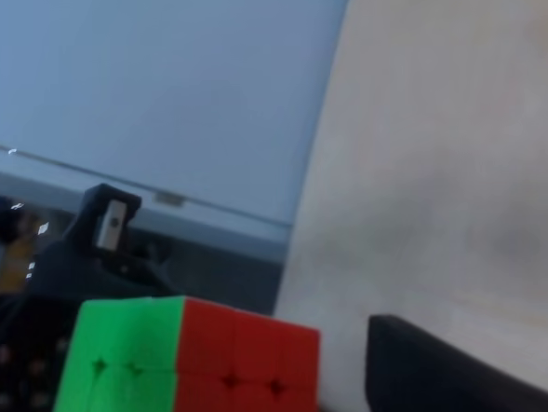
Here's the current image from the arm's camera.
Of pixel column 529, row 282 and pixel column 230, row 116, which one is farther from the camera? Farther: pixel column 230, row 116
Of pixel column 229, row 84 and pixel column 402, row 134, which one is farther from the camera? Farther: pixel column 229, row 84
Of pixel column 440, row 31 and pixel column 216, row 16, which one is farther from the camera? Farther: pixel column 216, row 16
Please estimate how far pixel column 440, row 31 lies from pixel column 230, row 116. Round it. My estimate is 0.35 metres.
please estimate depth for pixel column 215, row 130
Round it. Maybe 0.90 metres.
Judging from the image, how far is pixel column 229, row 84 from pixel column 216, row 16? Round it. Best guess: 0.11 metres.
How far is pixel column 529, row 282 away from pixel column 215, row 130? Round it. Roughly 0.55 metres.
